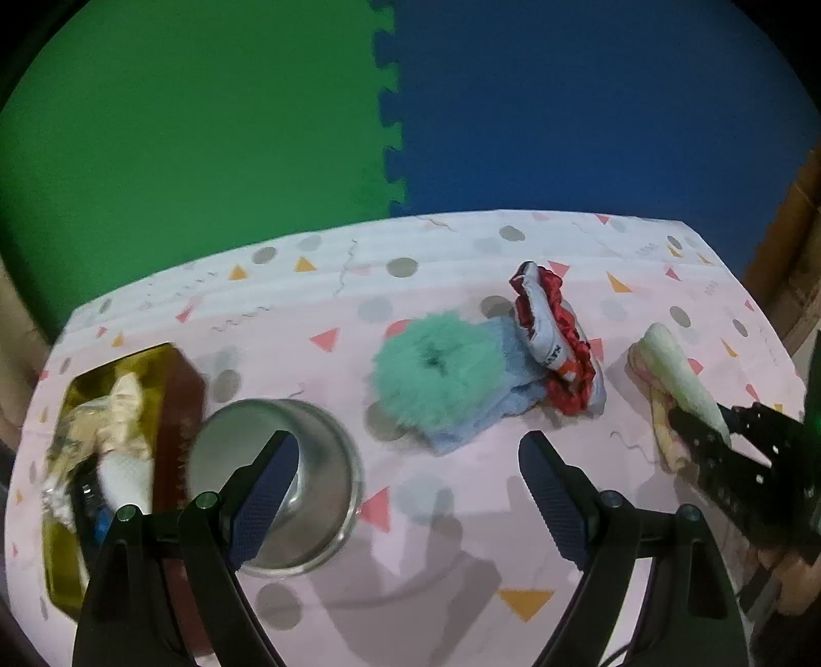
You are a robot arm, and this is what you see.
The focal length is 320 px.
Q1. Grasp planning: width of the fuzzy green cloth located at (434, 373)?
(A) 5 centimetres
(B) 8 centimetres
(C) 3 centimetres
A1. (B) 8 centimetres

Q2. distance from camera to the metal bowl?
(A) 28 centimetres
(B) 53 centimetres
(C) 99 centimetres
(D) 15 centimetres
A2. (D) 15 centimetres

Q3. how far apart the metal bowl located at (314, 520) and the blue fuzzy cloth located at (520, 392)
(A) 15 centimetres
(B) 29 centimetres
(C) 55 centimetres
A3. (A) 15 centimetres

